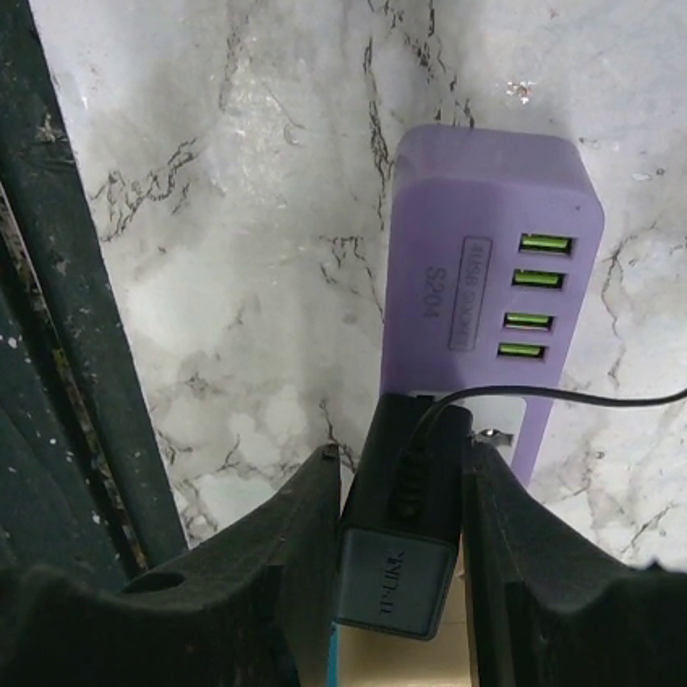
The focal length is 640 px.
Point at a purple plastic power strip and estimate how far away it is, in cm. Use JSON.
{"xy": [473, 190], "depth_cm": 13.8}
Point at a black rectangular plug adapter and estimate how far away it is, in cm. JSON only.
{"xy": [397, 551], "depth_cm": 13.5}
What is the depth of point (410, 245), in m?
0.15
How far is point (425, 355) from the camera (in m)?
0.17
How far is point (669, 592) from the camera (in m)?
0.04
